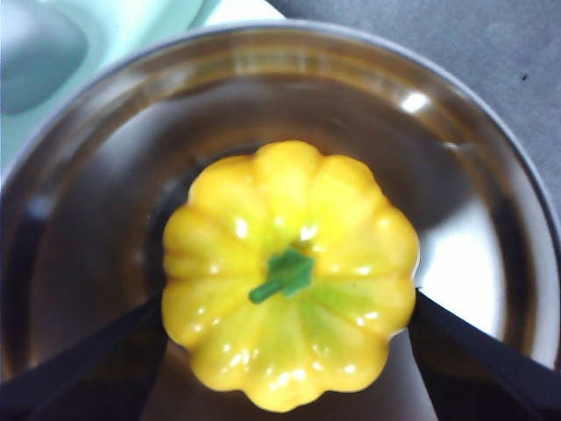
estimated depth of the yellow pumpkin	4in
